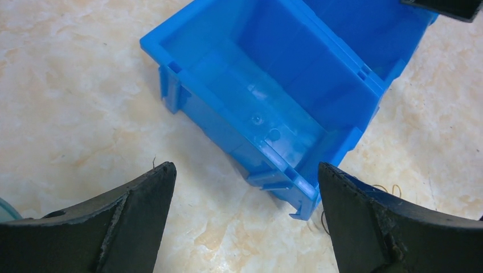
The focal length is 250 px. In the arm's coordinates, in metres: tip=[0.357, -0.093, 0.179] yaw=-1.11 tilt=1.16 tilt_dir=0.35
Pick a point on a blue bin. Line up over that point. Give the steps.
Blue bin: pixel (279, 86)
Spot straight below the gripper: (213, 187)
Error right in the picture ~ 0.086 m
Error up in the picture ~ 0.140 m
Picture right, in the arm's axes = (cos(yaw), sin(yaw)) = (cos(-1.11), sin(-1.11)) = (0.445, -0.896)
Picture up, in the arm's axes = (-sin(yaw), cos(yaw)) = (0.896, 0.445)
Move = error right * picture right + error up * picture up = 0.086 * (0.445, -0.896) + 0.140 * (0.896, 0.445) = (0.164, -0.015) m
Goal = tip + move = (0.357, -0.093) + (0.164, -0.015) = (0.521, -0.108) m
Length of the move = sqrt(0.164**2 + (-0.015)**2) = 0.165 m
Lined up before moving (within 0.02 m)? 0.165 >= 0.02, so no
